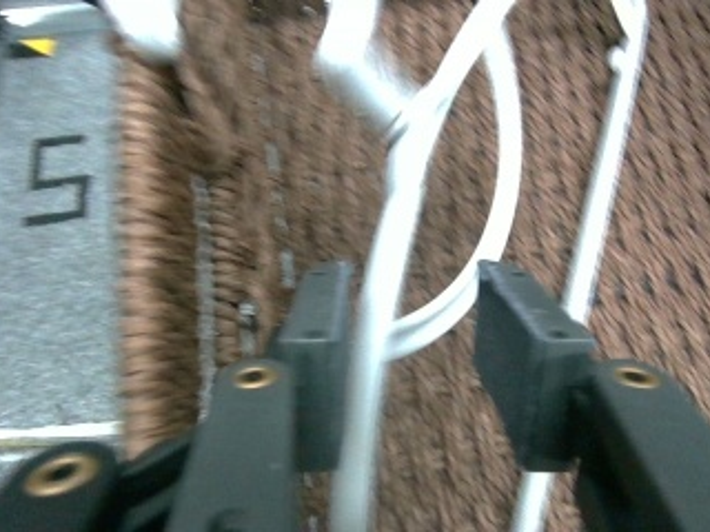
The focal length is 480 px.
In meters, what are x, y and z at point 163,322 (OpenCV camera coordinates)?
(-0.034, 0.010, 0.085)

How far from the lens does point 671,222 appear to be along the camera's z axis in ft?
0.657

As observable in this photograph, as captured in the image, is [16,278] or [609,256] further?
[16,278]

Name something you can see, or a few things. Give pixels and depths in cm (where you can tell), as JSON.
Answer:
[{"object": "basket weave", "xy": [684, 222], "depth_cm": 20.0}, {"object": "hanger", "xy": [404, 187]}]

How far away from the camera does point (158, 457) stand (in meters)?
0.061

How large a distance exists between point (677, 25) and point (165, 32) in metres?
0.258

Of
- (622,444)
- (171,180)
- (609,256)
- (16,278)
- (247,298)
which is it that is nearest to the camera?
(622,444)

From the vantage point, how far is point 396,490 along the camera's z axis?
169mm

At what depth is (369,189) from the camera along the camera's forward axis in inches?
8.15

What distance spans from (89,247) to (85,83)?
43.9 centimetres

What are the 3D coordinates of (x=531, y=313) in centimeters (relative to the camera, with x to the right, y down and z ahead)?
(3.0, 0.8, 8.1)

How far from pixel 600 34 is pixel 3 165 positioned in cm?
126.4

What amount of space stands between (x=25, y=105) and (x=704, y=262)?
1386 mm

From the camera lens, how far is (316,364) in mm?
75

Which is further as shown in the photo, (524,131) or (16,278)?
(16,278)

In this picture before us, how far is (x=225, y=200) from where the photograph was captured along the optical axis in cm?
14.1

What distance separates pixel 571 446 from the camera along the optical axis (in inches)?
2.92

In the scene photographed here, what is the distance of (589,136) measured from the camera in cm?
21.5
